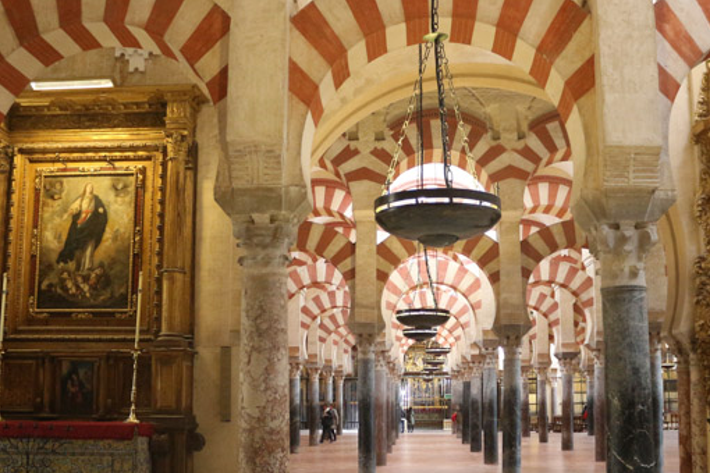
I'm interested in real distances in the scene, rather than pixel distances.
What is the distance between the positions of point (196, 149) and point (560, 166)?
7440mm

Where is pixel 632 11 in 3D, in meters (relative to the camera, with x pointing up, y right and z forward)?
(1.23, 1.52, 4.72)

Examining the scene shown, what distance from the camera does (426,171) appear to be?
1452cm

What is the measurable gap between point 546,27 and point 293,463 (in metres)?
10.5

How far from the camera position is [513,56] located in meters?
5.44

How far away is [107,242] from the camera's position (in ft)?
24.7

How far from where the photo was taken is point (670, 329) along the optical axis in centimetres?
791

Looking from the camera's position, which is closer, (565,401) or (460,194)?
(460,194)

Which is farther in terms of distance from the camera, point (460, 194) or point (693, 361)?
point (693, 361)

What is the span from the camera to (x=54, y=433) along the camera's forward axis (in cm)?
632

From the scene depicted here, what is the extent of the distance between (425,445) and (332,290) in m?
4.57

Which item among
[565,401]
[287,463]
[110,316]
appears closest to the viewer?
[287,463]

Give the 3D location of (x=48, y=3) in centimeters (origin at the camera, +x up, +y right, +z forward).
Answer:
(135, -178, 518)

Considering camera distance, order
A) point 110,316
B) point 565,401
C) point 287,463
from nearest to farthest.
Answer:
1. point 287,463
2. point 110,316
3. point 565,401

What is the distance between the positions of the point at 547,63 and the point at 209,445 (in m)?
4.24

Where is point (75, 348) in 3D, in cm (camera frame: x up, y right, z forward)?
(-94, -233, 735)

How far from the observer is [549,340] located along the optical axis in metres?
21.3

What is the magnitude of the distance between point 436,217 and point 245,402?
1709 millimetres

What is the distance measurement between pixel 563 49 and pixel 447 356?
30243mm

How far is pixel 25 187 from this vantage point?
7.69m

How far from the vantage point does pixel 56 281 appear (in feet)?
24.6

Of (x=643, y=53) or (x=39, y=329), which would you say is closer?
(x=643, y=53)

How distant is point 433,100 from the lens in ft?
35.0
